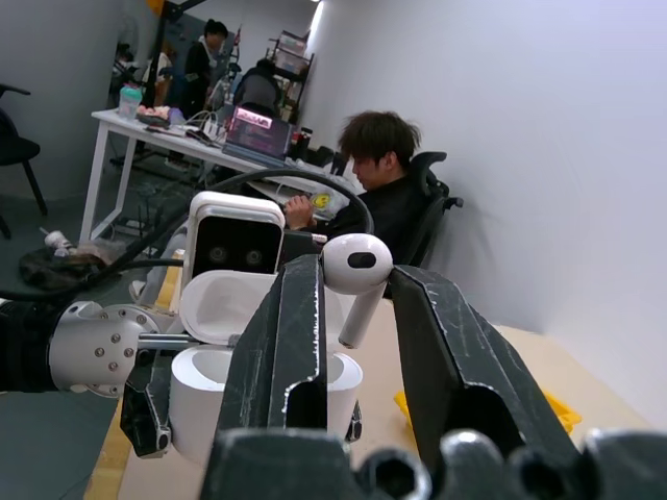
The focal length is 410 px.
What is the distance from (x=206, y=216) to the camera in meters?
0.198

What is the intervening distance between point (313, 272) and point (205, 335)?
0.082 meters

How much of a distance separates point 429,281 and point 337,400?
0.057m

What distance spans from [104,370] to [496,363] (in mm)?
257

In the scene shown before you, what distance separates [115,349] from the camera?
0.818ft

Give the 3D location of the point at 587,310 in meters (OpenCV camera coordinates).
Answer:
(0.523, 0.125, 0.813)

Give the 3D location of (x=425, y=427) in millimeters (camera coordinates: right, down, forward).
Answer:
(18, 32, 72)

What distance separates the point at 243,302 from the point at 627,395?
2.644 ft

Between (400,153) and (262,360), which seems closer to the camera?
(262,360)

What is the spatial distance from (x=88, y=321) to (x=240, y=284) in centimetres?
14.5

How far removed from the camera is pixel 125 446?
12.47 inches

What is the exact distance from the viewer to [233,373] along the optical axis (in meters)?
0.062

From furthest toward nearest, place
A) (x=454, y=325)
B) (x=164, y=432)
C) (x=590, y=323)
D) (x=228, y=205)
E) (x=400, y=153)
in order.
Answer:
(x=400, y=153), (x=590, y=323), (x=228, y=205), (x=164, y=432), (x=454, y=325)

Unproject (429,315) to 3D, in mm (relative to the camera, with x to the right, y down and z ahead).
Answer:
(18, 12, 73)

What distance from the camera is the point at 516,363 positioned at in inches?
2.55

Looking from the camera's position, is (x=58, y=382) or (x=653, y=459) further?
(x=58, y=382)

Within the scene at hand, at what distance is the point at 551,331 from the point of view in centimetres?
87.9

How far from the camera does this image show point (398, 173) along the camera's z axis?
1.231 m

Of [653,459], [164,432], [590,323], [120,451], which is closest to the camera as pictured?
[653,459]

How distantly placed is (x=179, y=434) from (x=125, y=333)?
152mm

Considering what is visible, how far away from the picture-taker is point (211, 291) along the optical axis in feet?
0.536

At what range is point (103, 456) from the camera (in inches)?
11.99
